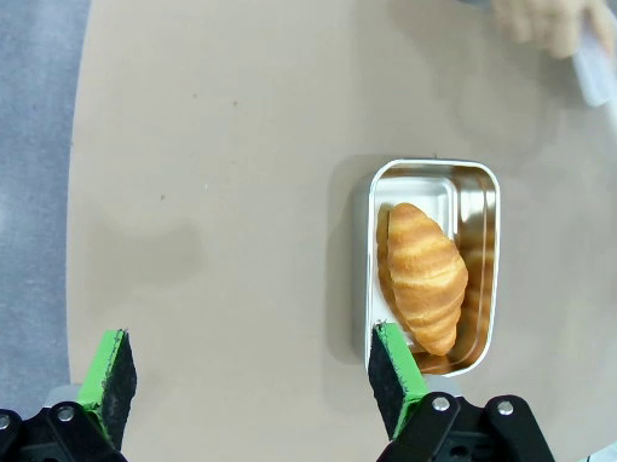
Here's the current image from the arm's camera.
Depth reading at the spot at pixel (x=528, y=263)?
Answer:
Approximately 45 cm.
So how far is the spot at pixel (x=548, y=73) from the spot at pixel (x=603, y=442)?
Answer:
Approximately 59 cm.
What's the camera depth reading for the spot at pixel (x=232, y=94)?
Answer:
Approximately 34 cm.
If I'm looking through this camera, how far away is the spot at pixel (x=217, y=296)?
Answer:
Approximately 35 cm.
